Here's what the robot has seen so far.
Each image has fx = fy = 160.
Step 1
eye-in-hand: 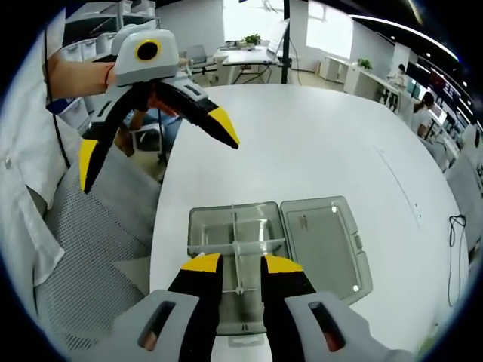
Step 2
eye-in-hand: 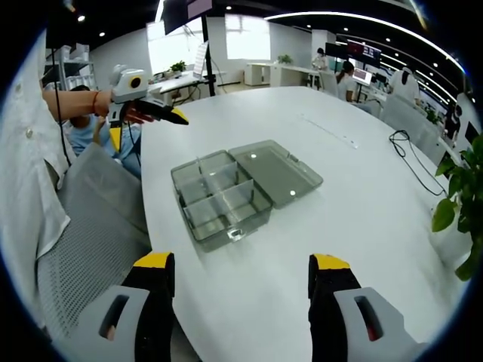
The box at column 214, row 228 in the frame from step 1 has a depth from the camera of 23.0cm.
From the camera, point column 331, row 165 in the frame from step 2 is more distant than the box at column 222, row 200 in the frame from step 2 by 10.1cm.
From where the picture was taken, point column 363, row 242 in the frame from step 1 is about 19.8cm away.
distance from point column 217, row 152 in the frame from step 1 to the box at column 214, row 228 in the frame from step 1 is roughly 17.2cm
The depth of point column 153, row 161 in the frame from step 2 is 37.9cm.
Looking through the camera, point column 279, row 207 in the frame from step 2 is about 22.6cm away.
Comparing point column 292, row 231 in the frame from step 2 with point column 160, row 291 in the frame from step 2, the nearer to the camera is point column 160, row 291 in the frame from step 2.
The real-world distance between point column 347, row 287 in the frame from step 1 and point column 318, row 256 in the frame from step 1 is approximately 6.6cm.
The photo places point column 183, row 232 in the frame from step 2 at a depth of 23.7cm.
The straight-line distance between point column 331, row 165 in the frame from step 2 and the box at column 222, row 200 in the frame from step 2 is 27.3cm.
